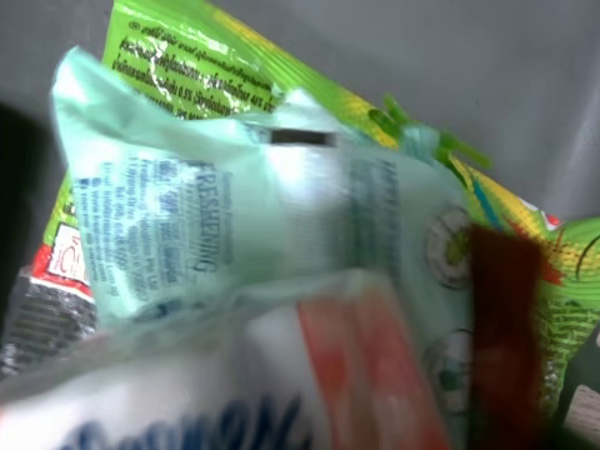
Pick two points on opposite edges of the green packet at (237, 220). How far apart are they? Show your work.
Physical size ≈ 8.1 cm
Edges: (69, 166), (469, 296)
Size in pixels = √((469 - 69)² + (296 - 166)²) = 421 px
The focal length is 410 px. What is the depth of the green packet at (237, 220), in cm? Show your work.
Depth = focal length × physical size / size in pixels = 410 × 8.1 / 421 = 7.9 cm
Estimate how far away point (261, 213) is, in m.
0.073
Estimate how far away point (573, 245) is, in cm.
10.5
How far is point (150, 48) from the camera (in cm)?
8.9
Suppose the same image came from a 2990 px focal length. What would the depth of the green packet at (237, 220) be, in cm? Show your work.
Depth = focal length × physical size / size in pixels = 2990 × 8.1 / 421 = 57.5 cm
